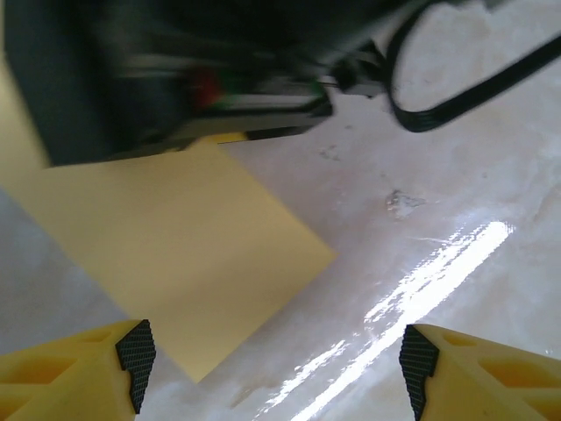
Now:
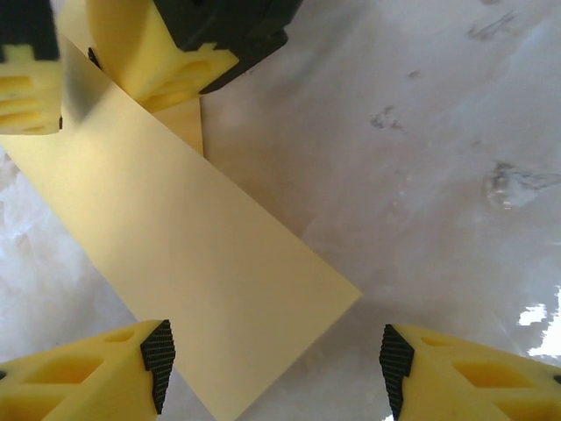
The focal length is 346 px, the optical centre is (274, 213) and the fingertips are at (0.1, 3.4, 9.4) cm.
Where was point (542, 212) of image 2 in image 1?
[414, 220]
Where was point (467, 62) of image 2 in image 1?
[380, 125]
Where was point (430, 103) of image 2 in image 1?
[358, 147]
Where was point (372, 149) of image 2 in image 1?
[321, 172]
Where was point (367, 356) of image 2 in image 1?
[312, 314]
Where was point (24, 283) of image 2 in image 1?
out of view
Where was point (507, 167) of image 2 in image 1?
[399, 192]
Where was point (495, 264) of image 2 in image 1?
[389, 250]
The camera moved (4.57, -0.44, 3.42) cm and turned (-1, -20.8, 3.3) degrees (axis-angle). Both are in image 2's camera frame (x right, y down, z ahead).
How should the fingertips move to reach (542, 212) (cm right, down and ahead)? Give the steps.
Same point in image 1: (414, 220)
Lens distortion: small
Without the rotation = (414, 220) rotated by (1, 20.8, -3.3) degrees = (595, 200)
Parallax in x = 595 - 542 = 53 px
Pixels from centre = 595 - 274 = 321 px
Depth = (focal length * move right - pixels from centre * move ahead) / parallax = (346 * 4.57 - 321 * 3.42) / 53 = (1581.22 - 1097.82) / 53 = 483.4 / 53 = 9.1 cm
Right of the camera = (x - centre x) * depth / focal length = (542 - 274) * 9.1 / 346 = 7.0 cm
Down from the camera = (y - centre y) * depth / focal length = (212 - 213) * 9.1 / 346 = 0.0 cm
Offset = (right, down, depth) - fingertips = (7.0, 0.0, 9.1) - (0.1, 3.4, 9.4) = (6.9, -3.4, -0.3) cm
Between the fingers? no
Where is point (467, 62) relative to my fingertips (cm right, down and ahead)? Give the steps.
Same point in image 1: (380, 125)
Lens distortion: small
Without the rotation = (380, 125) rotated by (1, 20.8, -3.3) degrees = (536, 88)
Parallax in x = 536 - 467 = 69 px
Pixels from centre = 536 - 274 = 262 px
Depth = (focal length * move right - pixels from centre * move ahead) / parallax = (346 * 4.57 - 262 * 3.42) / 69 = (1581.22 - 896.04) / 69 = 685.18 / 69 = 9.9 cm
Right of the camera = (x - centre x) * depth / focal length = (467 - 274) * 9.9 / 346 = 5.5 cm
Down from the camera = (y - centre y) * depth / focal length = (62 - 213) * 9.9 / 346 = -4.3 cm
Offset = (right, down, depth) - fingertips = (5.5, -4.3, 9.9) - (0.1, 3.4, 9.4) = (5.4, -7.7, 0.5) cm
Between the fingers? no
